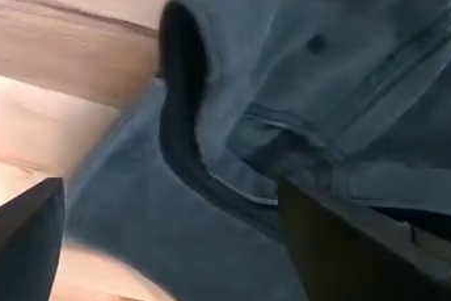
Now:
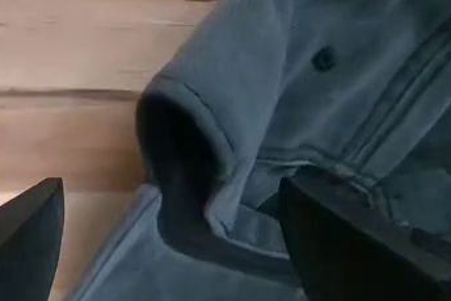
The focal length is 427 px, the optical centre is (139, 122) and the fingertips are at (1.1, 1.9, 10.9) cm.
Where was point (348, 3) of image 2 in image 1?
out of view
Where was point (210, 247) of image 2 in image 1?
[195, 175]
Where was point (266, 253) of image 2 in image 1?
[241, 193]
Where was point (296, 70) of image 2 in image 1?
[292, 47]
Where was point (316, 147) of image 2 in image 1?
[299, 116]
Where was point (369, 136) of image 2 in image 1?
[344, 116]
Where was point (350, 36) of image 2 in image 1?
[341, 28]
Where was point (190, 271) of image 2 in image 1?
[176, 191]
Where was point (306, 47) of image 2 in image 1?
[301, 29]
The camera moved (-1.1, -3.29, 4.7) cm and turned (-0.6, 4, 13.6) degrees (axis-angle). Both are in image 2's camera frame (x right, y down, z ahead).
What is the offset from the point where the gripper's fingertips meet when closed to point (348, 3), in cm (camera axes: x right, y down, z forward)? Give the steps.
Match in image 1: out of view, so can't triangulate
Depth by eye ≈ 14.3 cm
Right of the camera = (x - centre x) * depth / focal length = (348 - 139) * 14.3 / 427 = 7.0 cm
Down from the camera = (y - centre y) * depth / focal length = (3 - 122) * 14.3 / 427 = -4.0 cm
Offset = (right, down, depth) - fingertips = (7.0, -4.0, 14.3) - (1.1, 1.9, 10.9) = (5.9, -5.9, 3.4) cm
Would the fingertips close on that exact spot? no
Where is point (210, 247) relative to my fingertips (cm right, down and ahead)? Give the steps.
Match in image 1: (195, 175)
Lens distortion: small
With the camera's turn undone = (195, 175) rotated by (0.6, -4, -13.6) degrees = (175, 159)
Shift in y = 159 - 247 = -88 px
Pixels from centre = 159 - 122 = 37 px
Depth = (focal length * move down - pixels from centre * move ahead) / shift = (427 * (-3.29) - 37 * 4.7) / (-88) = (-1404.83 - 173.9) / (-88) = -1578.73 / (-88) = 17.9 cm
Right of the camera = (x - centre x) * depth / focal length = (210 - 139) * 17.9 / 427 = 3.0 cm
Down from the camera = (y - centre y) * depth / focal length = (247 - 122) * 17.9 / 427 = 5.2 cm
Offset = (right, down, depth) - fingertips = (3.0, 5.2, 17.9) - (1.1, 1.9, 10.9) = (1.9, 3.3, 7.0) cm
Would the fingertips close on that exact spot? no
